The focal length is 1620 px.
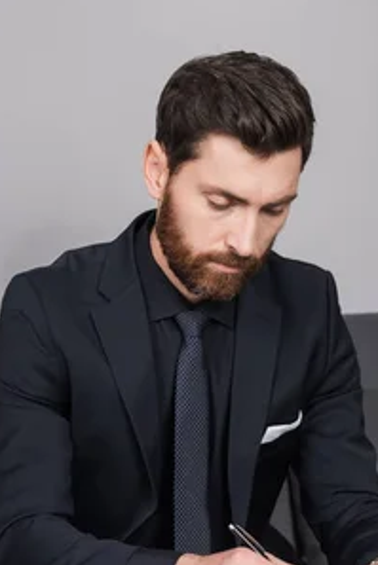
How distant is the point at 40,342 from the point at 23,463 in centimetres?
18

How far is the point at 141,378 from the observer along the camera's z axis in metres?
2.03

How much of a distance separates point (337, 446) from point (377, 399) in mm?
628

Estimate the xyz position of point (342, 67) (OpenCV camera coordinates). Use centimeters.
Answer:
(30, -42, 315)

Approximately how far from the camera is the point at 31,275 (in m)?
2.10

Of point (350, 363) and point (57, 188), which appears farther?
point (57, 188)

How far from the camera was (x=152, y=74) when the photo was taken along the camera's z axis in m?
3.07

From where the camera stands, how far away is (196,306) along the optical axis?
2094mm

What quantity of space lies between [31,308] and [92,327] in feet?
0.27

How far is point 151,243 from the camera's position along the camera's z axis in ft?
6.99

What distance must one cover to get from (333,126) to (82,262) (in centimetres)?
114

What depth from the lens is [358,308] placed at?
3168 mm

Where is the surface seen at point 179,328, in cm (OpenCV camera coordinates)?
(-1, 6, 210)

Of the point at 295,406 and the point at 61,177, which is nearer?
the point at 295,406

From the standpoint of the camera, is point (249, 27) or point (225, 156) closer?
point (225, 156)

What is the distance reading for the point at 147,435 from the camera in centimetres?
203

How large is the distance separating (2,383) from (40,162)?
3.53ft

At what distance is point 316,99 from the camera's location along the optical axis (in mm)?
3141

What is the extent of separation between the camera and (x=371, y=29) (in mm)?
3165

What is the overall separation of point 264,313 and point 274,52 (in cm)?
112

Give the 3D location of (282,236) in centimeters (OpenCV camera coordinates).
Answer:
(18, -9, 313)
